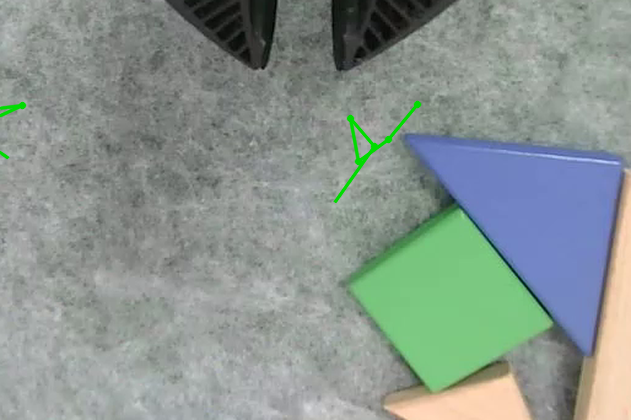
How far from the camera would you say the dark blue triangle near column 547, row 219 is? 12.8 cm.
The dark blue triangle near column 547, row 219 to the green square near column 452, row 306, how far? 3.1 cm.
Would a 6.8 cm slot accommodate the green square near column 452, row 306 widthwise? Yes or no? Yes.
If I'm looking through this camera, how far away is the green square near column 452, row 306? 13.7 cm.
